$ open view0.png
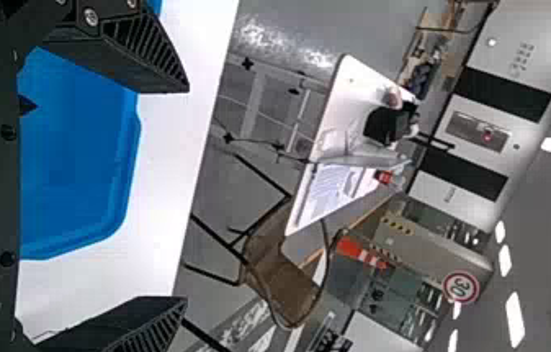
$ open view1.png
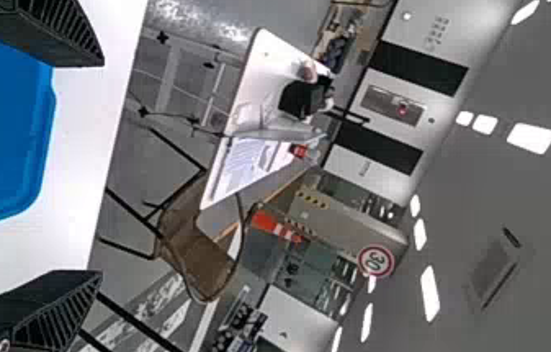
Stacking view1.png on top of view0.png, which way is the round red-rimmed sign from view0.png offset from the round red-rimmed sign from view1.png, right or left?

right

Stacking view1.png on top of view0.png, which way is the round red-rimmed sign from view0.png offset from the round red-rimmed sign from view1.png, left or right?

right

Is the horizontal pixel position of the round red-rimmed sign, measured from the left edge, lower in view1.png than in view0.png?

yes

